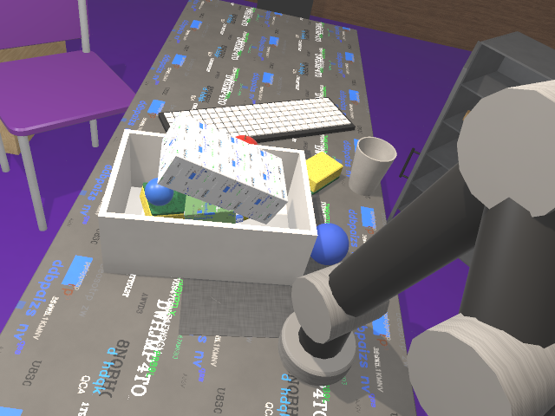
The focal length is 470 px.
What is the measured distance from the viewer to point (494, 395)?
0.908 feet

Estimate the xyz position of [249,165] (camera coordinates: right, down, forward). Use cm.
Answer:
(-4.1, -6.3, 68.7)

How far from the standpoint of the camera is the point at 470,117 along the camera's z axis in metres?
0.31

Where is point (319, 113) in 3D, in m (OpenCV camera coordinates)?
(0.100, -0.223, 1.109)

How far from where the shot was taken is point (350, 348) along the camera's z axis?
643 millimetres

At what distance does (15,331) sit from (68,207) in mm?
1339

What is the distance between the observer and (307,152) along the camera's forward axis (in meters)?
1.02

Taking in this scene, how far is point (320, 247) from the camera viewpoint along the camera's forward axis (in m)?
0.75

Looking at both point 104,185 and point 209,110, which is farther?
point 209,110

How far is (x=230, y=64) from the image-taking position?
123.6 cm

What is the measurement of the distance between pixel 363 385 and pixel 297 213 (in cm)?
28.3

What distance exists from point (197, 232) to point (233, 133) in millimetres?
390

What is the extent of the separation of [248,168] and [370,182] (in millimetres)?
325

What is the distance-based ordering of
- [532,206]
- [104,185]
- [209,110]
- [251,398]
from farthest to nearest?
[209,110]
[104,185]
[251,398]
[532,206]

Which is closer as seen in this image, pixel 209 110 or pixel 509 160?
pixel 509 160

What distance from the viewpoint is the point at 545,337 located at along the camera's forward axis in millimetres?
293

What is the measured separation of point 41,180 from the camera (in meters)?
1.92

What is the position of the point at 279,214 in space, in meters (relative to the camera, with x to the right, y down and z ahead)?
(0.004, 0.012, 0.855)

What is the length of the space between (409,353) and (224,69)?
1.02 metres

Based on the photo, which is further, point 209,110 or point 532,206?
point 209,110

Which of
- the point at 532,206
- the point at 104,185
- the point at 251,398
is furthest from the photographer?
the point at 104,185

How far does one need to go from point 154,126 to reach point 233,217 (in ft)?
1.28

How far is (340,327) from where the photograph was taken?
53.9 centimetres
